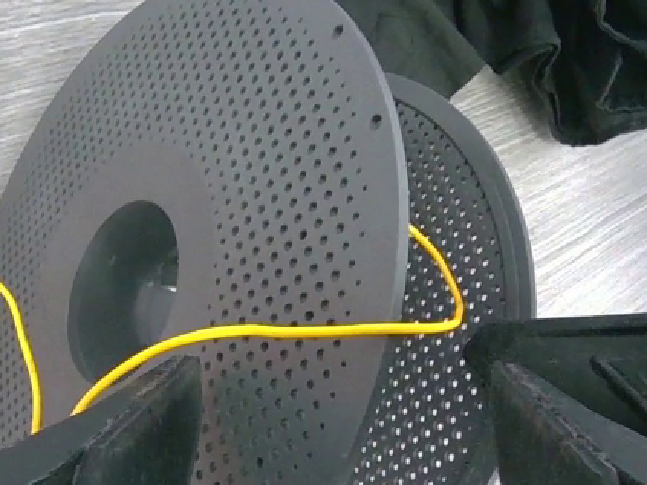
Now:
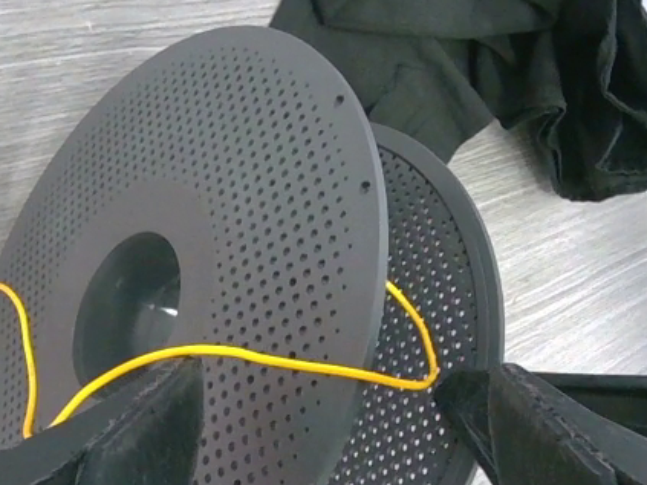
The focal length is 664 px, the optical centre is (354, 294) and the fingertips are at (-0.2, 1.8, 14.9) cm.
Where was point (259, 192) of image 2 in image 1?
[257, 142]
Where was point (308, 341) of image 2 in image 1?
[326, 298]
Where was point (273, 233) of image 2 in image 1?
[276, 184]
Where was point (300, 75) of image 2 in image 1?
[292, 10]
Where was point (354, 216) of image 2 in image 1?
[365, 155]
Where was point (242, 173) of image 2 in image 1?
[236, 124]
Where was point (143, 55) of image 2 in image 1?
[108, 20]
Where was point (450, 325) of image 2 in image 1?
[473, 276]
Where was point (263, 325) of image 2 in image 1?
[274, 285]
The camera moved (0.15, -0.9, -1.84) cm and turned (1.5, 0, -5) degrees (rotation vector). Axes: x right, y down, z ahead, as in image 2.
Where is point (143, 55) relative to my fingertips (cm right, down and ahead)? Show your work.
Match in image 1: (108, 20)
Lens distortion: small
Without the rotation = (108, 20) rotated by (-1.5, 0, 5) degrees = (134, 20)
Disparity in y = 20 - 55 = -35 px
Pixels from centre = 20 - 294 = -274 px
Depth = (focal length * move down - pixels from centre * move ahead) / disparity = (664 * (-0.9) - (-274) * (-1.84)) / (-35) = (-597.6 - 504.16) / (-35) = -1101.76 / (-35) = 31.5 cm
Right of the camera ≈ -10.1 cm
Down from the camera ≈ -11.4 cm
From the fingertips = (right, down, depth) - fingertips = (-10.1, -11.4, 31.5) - (-0.2, 1.8, 14.9) = (-9.9, -13.2, 16.6) cm
Would closing now pinch that exact spot? no
